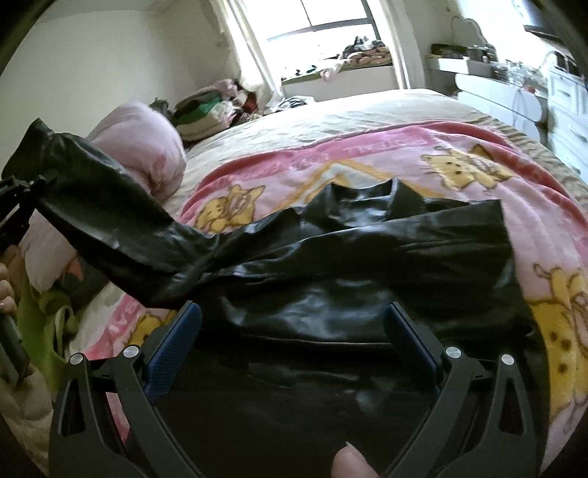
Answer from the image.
### What's the camera depth reading for pixel (386, 351)?
[A] 17 centimetres
[B] 27 centimetres
[A]

### What's the camera depth reading for pixel (276, 106)?
[A] 116 centimetres
[B] 409 centimetres
[C] 218 centimetres
[C]

### What's the camera depth reading for pixel (316, 398)?
[A] 9 centimetres
[B] 17 centimetres
[C] 5 centimetres
[B]

### What's the camera depth reading for pixel (481, 254)?
[A] 32 centimetres
[B] 18 centimetres
[C] 56 centimetres
[B]

### What's the camera depth reading for pixel (459, 134)?
[A] 44 centimetres
[B] 31 centimetres
[A]

### What's the camera depth reading for pixel (228, 239)?
[A] 169 centimetres
[B] 78 centimetres
[C] 17 centimetres
[D] 36 centimetres
[D]

